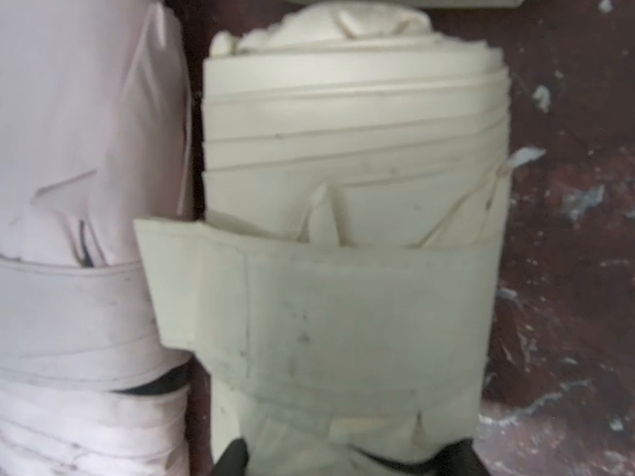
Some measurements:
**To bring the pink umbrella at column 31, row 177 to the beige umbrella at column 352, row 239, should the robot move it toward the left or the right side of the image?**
right

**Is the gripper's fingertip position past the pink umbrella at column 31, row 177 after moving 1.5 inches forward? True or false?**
true

